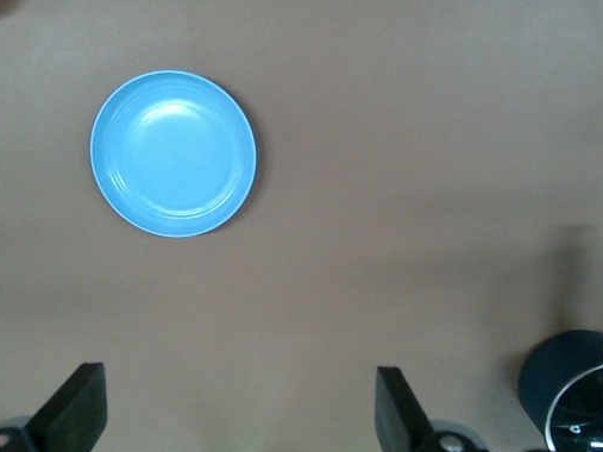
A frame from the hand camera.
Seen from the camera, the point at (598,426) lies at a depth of 0.602 metres.
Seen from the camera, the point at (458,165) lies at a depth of 0.577 metres.
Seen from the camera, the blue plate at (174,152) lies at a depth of 0.555 metres.
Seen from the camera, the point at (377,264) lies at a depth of 0.609 metres.
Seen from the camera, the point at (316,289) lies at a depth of 0.616 metres.
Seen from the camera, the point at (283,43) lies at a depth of 0.532 metres.
